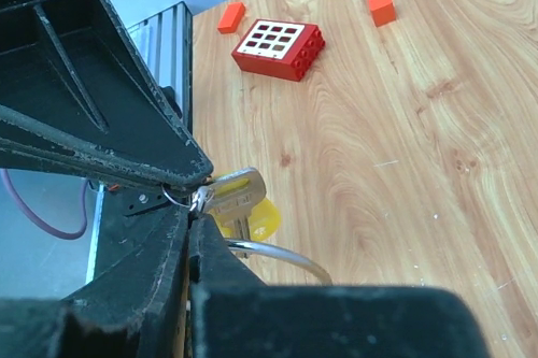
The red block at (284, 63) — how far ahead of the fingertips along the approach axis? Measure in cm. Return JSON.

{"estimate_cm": 35.3}

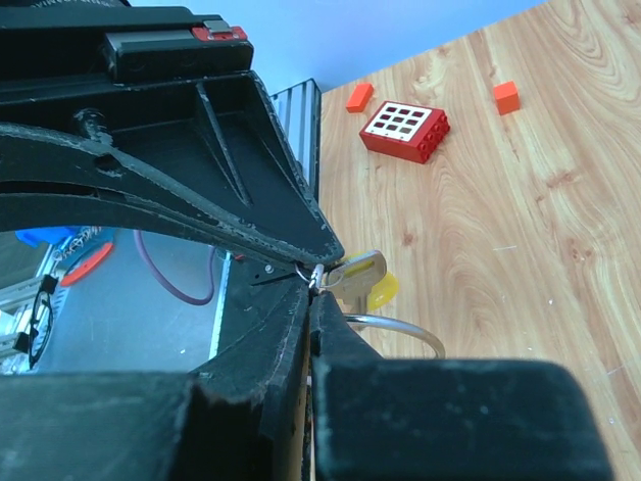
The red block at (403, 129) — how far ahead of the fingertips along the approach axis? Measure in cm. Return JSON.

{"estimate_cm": 38.2}

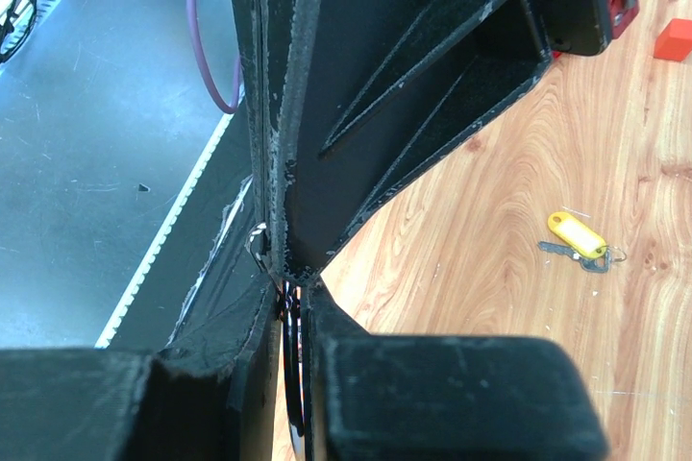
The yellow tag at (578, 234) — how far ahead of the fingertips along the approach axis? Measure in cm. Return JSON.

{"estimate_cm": 13.1}

